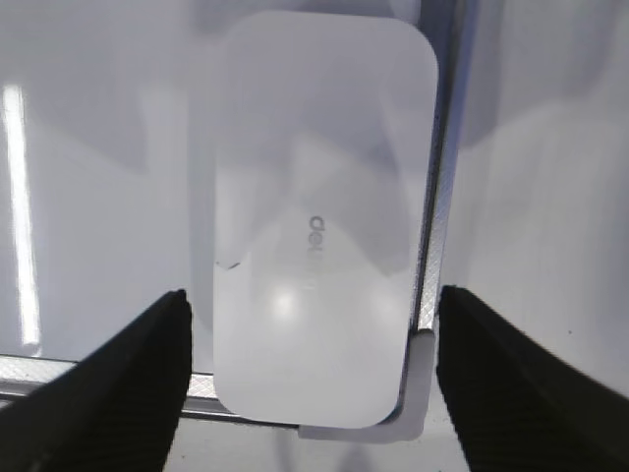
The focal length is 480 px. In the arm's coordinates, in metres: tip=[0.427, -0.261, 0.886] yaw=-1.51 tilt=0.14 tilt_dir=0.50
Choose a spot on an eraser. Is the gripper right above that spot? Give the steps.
Eraser: pixel (319, 226)
Going straight down, the gripper lands at: (315, 274)
Error right in the image ≈ 0.001 m
Error up in the image ≈ 0.015 m
Image right, in the arm's axes = (cos(yaw), sin(yaw)) = (cos(-1.51), sin(-1.51)) = (0.061, -0.998)
Image up, in the arm's axes = (-sin(yaw), cos(yaw)) = (0.998, 0.061)
Move = error right × image right + error up × image up = 0.001 × (0.061, -0.998) + 0.015 × (0.998, 0.061) = (0.015, 0.000) m
New position = tip + move = (0.427, -0.261) + (0.015, 0.000) = (0.442, -0.261) m
Length of the move = √(0.015² + 0.000²) = 0.015 m
Lined up (within 0.02 m)? 0.015 < 0.02, so yes
